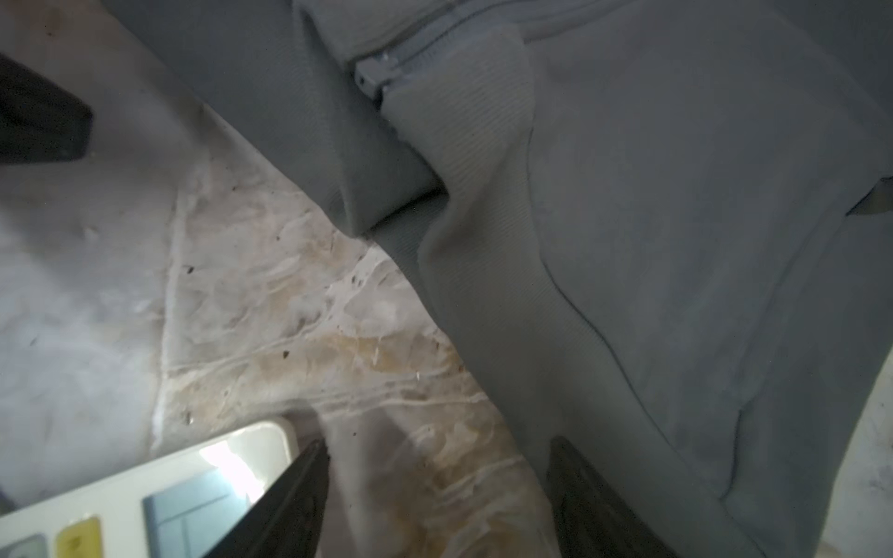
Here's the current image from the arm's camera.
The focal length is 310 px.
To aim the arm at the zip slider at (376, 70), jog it 1.4 centimeters left and 9.5 centimeters up.
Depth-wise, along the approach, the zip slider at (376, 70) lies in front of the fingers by 2.8 centimeters.
